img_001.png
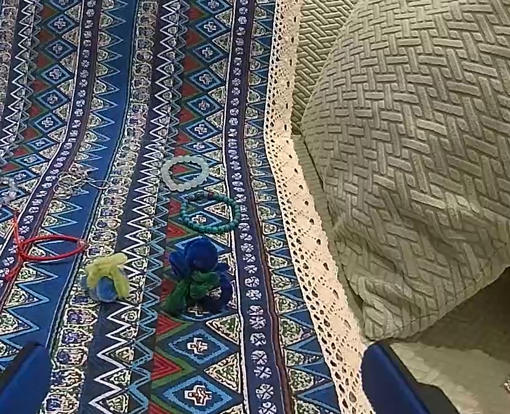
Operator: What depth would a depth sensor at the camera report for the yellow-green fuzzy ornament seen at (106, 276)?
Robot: 10.0 inches
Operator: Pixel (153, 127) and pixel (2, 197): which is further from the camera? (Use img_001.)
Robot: pixel (153, 127)
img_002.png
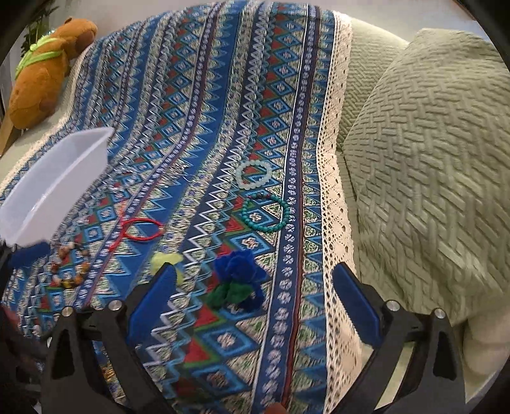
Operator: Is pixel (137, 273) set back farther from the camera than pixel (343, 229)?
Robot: no
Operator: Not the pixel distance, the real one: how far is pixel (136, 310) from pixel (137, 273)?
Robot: 5.2 inches
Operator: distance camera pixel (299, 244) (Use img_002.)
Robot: 8.3 inches
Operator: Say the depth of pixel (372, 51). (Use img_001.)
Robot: 12.7 inches
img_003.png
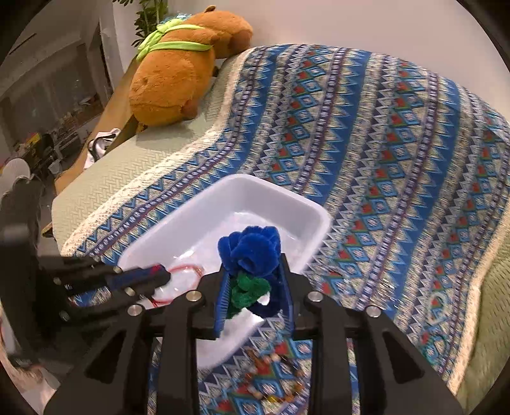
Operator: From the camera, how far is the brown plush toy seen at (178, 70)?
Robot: 13.6 inches
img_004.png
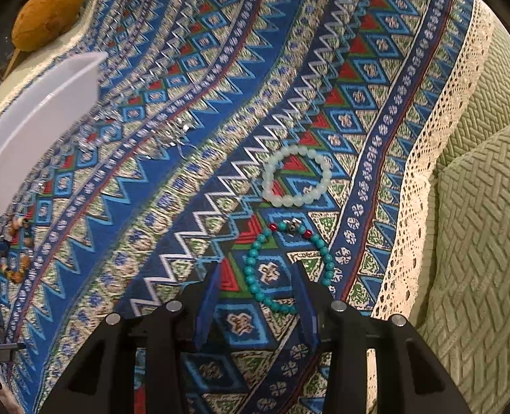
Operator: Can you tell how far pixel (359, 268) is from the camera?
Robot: 5.3 inches
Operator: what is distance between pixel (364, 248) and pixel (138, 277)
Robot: 6.5 inches
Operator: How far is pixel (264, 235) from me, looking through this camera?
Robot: 5.5 inches
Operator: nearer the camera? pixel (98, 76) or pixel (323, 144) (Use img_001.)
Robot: pixel (323, 144)
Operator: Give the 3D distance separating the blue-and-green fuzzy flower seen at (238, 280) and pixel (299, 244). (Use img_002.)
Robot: 3.6 inches
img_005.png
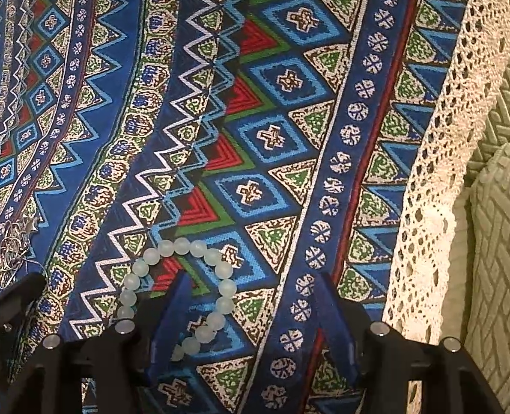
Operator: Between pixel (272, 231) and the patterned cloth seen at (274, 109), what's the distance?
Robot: 2.7 inches
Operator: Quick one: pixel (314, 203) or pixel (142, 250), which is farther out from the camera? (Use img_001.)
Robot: pixel (314, 203)
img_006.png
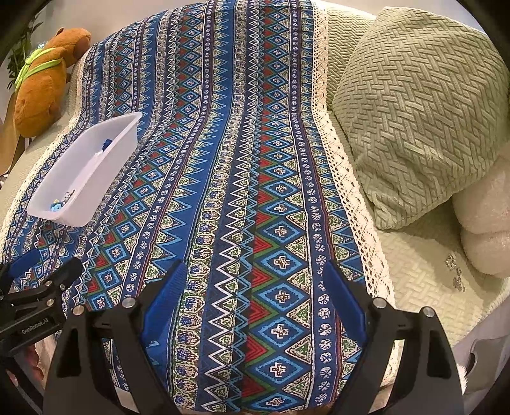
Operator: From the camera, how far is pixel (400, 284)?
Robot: 6.5 inches
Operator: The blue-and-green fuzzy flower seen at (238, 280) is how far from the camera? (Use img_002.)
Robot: 5.9 inches
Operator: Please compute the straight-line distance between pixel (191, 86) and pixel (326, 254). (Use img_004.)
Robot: 9.4 inches
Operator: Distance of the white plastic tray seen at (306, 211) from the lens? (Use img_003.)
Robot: 12.0 inches
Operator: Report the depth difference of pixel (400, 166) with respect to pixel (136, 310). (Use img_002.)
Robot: 3.1 inches
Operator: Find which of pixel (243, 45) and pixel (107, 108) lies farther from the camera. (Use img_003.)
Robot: pixel (107, 108)
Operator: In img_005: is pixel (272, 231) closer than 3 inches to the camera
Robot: no
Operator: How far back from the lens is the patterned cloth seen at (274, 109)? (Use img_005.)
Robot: 5.6 inches
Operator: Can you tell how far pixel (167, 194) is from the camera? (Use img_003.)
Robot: 15.4 inches
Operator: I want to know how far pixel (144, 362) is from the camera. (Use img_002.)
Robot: 4.3 inches
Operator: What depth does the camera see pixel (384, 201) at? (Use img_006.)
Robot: 8.3 inches
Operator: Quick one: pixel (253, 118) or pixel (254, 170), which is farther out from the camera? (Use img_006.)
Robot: pixel (253, 118)
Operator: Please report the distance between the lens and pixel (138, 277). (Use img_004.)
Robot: 4.6 inches
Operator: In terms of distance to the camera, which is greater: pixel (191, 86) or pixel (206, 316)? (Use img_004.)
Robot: pixel (191, 86)
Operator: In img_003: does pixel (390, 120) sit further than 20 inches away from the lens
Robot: no
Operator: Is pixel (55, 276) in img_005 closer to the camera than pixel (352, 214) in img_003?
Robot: yes
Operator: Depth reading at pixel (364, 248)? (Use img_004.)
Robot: 5.6 inches
